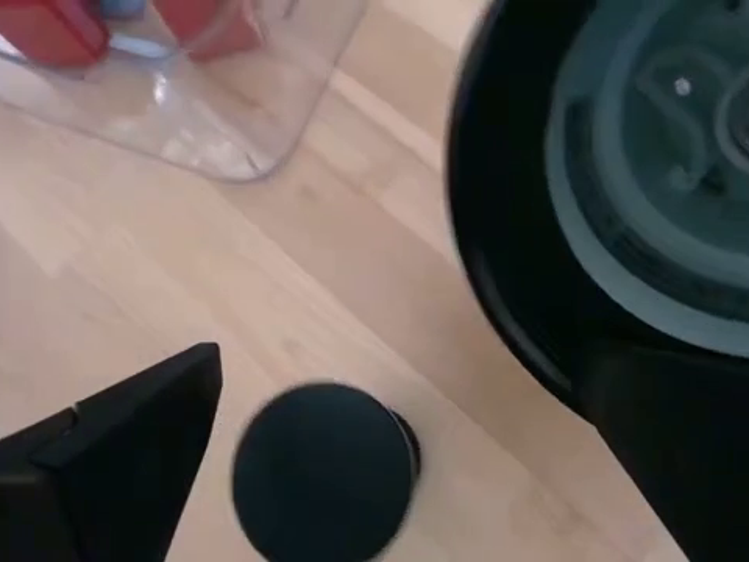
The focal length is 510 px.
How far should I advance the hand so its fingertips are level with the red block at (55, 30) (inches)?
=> In the pointing direction, the distance still to close between the jaws and the red block at (55, 30) is 8.2 in.
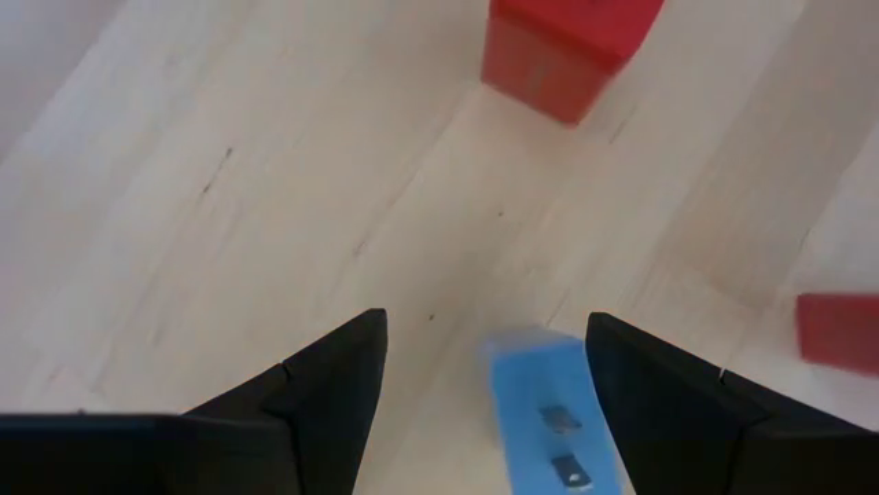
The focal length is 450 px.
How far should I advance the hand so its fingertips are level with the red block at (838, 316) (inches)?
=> In the pointing direction, the distance still to close between the jaws and the red block at (838, 316) is 1.5 in.
